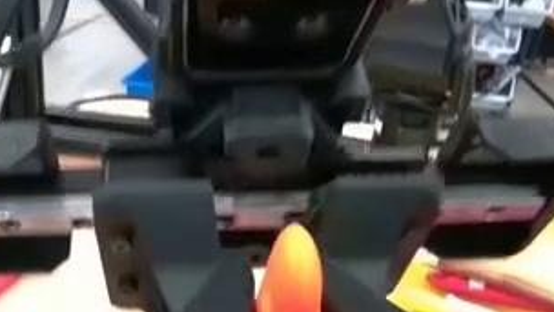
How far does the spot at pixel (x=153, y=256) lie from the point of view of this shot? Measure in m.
Approximately 0.14 m
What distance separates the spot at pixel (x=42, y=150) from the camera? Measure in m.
Approximately 0.15 m
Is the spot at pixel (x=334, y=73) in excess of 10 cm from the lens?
Yes
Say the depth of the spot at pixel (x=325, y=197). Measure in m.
Approximately 0.15 m
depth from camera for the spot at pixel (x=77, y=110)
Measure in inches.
Approximately 23 in
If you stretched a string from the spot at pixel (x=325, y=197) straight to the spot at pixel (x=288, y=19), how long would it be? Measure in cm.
Approximately 5 cm
